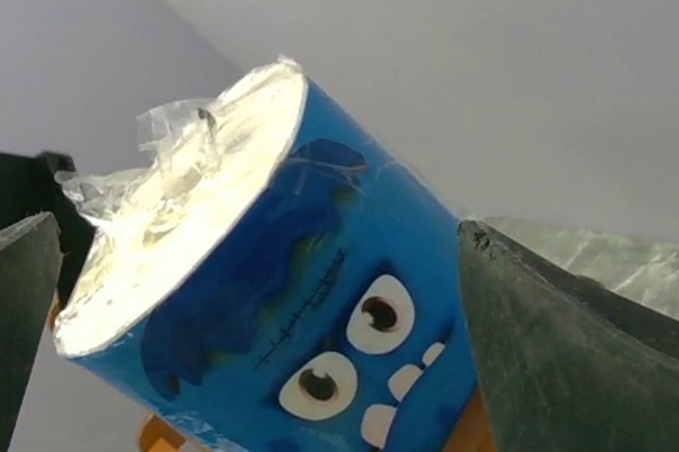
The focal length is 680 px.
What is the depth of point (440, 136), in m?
0.682
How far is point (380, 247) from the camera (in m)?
0.179
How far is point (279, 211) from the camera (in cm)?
16.6
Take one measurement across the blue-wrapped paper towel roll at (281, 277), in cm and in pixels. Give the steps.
True size ≈ 9.5 cm
Edge pixels: (182, 430), (371, 139)
Apparent size = √((371 − 182)² + (430 − 139)²) = 347 px
